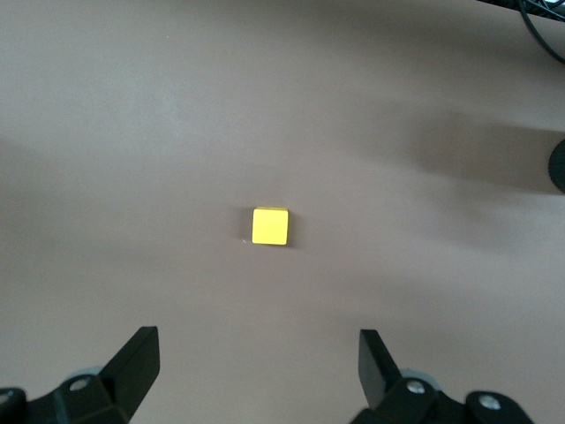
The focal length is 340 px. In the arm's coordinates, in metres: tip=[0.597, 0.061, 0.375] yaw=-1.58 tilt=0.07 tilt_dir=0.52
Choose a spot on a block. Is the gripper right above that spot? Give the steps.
Block: at (270, 226)
Where the gripper would land: (282, 243)
Gap right in the picture ≈ -0.016 m
Gap up in the picture ≈ 0.024 m
Picture right, in the arm's axes = (cos(yaw), sin(yaw)) = (cos(-1.58), sin(-1.58)) = (-0.009, -1.000)
Picture up, in the arm's axes = (-sin(yaw), cos(yaw)) = (1.000, -0.009)
Move = gap right × picture right + gap up × picture up = -0.016 × (-0.009, -1.000) + 0.024 × (1.000, -0.009) = (0.024, 0.016) m
Goal = tip + move = (0.597, 0.061) + (0.024, 0.016) = (0.621, 0.077) m
Length of the move = √(0.024² + 0.016²) = 0.029 m
Lined up (within 0.02 m)? 0.029 ≥ 0.02, so no
